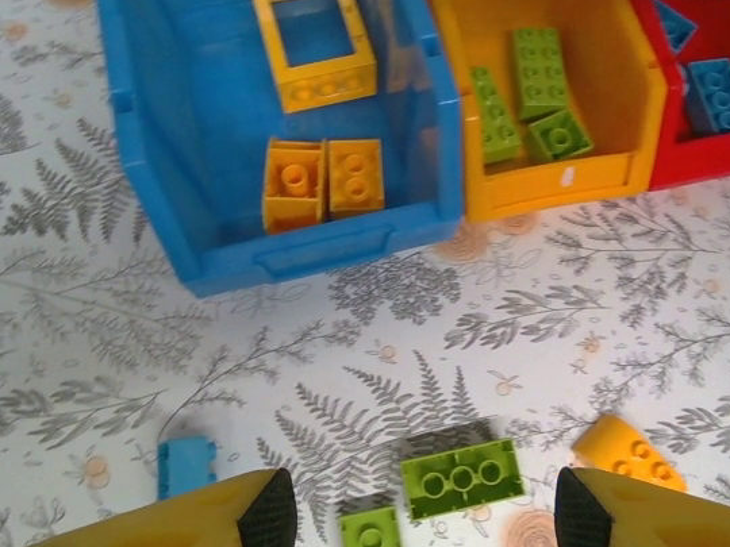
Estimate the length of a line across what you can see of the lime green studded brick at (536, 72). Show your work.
Physical size ≈ 3.2 cm
Edge pixels: (517, 74), (563, 71)
Size in pixels = √((563 - 517)² + (74 - 71)²) = 46 px
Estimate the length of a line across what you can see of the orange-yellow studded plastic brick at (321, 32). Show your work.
Physical size ≈ 6.5 cm
Edge pixels: (265, 47), (363, 21)
Size in pixels = √((363 - 265)² + (47 - 21)²) = 101 px
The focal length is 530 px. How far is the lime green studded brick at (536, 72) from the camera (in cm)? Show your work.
Distance = focal length · physical size / size in pixels = 530 · 3.2 / 46 = 36.9 cm
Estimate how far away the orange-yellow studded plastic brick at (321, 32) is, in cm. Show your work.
Distance = focal length · physical size / size in pixels = 530 · 6.5 / 101 = 34.1 cm
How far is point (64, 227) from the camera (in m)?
0.324
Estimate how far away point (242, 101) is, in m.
0.355
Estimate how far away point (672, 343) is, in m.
0.338
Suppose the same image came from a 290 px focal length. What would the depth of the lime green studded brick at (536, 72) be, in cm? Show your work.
Distance = focal length · physical size / size in pixels = 290 · 3.2 / 46 = 20.2 cm
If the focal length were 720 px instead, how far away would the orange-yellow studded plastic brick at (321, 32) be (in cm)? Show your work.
Distance = focal length · physical size / size in pixels = 720 · 6.5 / 101 = 46.3 cm
